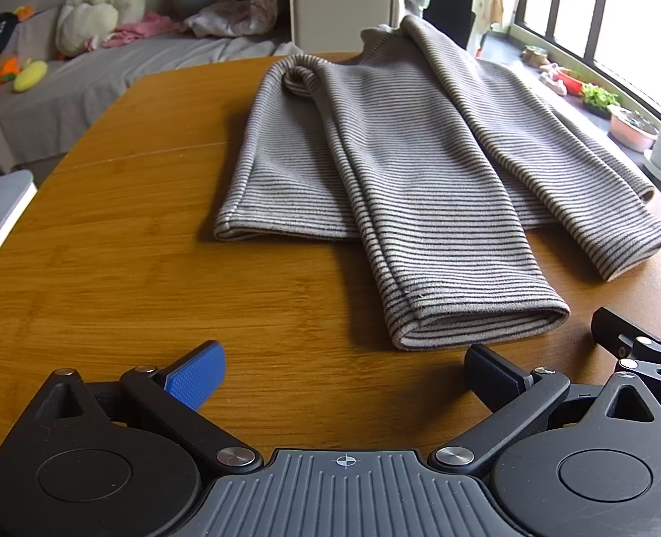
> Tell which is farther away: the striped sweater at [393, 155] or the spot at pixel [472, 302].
That's the striped sweater at [393, 155].
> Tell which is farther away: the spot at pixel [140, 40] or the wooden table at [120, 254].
That's the spot at pixel [140, 40].
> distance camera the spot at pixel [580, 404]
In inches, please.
The depth is 3.2 inches.
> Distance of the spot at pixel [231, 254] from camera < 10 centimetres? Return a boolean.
false
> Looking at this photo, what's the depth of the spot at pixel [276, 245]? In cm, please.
It's 20.8 centimetres away.
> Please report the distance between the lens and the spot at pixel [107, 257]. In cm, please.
About 20.4 centimetres from the camera.
